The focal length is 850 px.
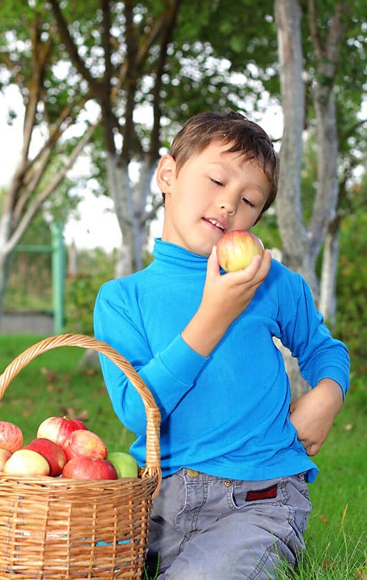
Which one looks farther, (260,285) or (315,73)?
(315,73)

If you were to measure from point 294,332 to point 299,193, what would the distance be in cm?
373

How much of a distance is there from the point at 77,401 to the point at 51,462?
5.50 m

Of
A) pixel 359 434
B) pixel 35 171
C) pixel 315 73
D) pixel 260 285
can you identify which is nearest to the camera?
pixel 260 285

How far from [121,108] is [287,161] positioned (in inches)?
308

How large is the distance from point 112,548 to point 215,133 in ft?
4.59

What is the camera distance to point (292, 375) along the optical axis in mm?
6420

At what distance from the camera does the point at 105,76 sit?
969cm

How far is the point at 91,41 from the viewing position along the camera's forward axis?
1305cm

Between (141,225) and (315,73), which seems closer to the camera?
(315,73)

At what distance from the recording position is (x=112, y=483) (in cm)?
243

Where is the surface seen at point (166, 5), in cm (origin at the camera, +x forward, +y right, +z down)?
(1028, -21, -337)

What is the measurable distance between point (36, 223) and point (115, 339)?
88.5ft

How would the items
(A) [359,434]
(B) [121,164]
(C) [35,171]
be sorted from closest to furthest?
(A) [359,434] < (B) [121,164] < (C) [35,171]

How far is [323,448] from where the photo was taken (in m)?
5.47

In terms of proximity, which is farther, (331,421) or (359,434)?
(359,434)

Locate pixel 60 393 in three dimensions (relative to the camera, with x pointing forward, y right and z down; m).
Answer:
(8.77, -1.29, 1.08)

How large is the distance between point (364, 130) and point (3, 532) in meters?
12.8

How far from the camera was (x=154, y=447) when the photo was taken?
8.49 feet

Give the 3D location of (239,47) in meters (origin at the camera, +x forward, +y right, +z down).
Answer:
(7.63, 0.49, -2.14)

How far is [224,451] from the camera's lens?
271cm

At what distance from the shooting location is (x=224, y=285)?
249cm

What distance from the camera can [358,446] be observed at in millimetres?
5466
